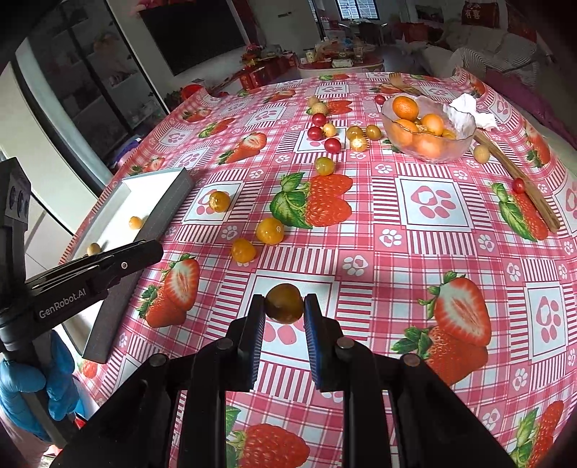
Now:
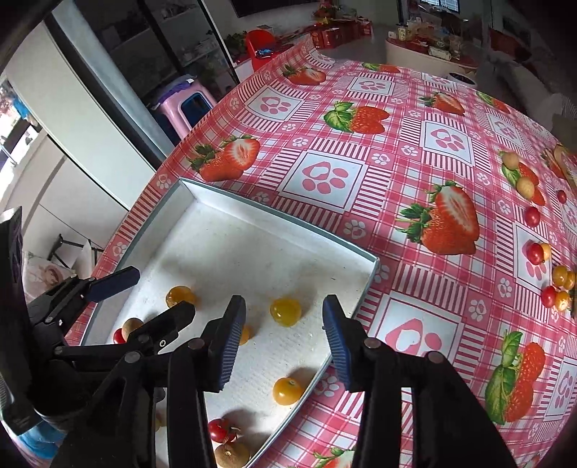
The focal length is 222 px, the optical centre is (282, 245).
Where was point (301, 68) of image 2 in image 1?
[196, 111]
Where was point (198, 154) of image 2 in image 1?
[134, 170]
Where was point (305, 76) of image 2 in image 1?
[198, 116]
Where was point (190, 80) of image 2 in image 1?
[138, 139]
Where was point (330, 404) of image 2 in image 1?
[171, 238]
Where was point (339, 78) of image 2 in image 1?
[218, 110]
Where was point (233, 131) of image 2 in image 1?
[152, 156]
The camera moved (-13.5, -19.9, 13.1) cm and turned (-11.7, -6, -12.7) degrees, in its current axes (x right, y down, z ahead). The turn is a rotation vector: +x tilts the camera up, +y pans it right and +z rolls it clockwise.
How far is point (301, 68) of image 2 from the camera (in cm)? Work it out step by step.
Same point in image 1: (196, 111)
Lens distortion: too large to triangulate
Depth: about 32.7 cm
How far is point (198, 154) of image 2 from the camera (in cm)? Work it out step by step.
Same point in image 1: (134, 170)
Lens distortion: too large to triangulate
Depth: about 24.8 cm
